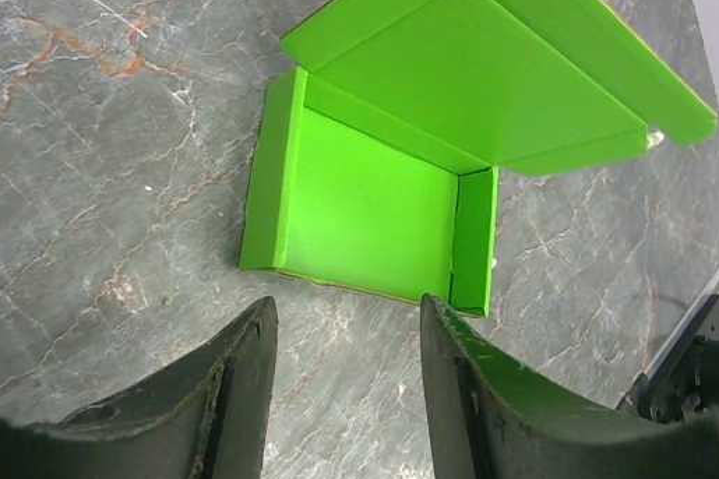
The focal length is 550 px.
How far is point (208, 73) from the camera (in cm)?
21.6
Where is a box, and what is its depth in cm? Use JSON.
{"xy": [434, 80], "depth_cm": 20.8}
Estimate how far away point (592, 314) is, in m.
0.384
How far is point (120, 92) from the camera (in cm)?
19.4
